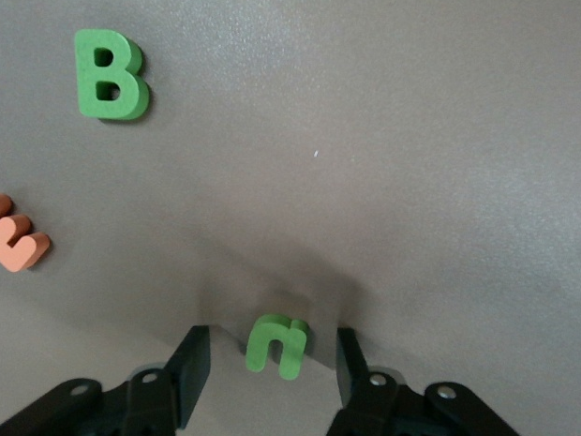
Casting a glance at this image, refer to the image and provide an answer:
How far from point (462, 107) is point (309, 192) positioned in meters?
0.062

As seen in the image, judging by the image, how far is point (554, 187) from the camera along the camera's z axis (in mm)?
129

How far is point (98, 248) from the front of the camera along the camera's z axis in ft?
0.513

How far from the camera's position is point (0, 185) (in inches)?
6.15

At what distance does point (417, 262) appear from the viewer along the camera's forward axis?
0.462ft

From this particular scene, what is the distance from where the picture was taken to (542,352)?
5.59 inches

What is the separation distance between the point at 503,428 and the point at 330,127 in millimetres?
105

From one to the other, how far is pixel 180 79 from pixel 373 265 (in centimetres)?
10.3

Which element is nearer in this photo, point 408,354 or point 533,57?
point 533,57

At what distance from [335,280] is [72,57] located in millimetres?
135

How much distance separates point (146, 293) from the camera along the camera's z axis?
0.158 m

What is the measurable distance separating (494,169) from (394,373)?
0.087m

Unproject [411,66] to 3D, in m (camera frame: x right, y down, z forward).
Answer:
(0.043, -0.053, 0.127)

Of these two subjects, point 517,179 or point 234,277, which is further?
point 234,277

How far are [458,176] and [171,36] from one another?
0.119 metres

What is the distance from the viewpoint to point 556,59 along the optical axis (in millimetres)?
121

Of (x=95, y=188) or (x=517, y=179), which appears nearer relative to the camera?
(x=517, y=179)

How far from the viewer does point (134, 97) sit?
13.4 cm

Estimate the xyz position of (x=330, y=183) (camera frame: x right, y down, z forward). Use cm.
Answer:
(1.5, -1.3, 13.9)

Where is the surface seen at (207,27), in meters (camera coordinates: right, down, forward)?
(-0.030, -0.070, 0.133)

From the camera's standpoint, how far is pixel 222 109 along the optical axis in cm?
13.8
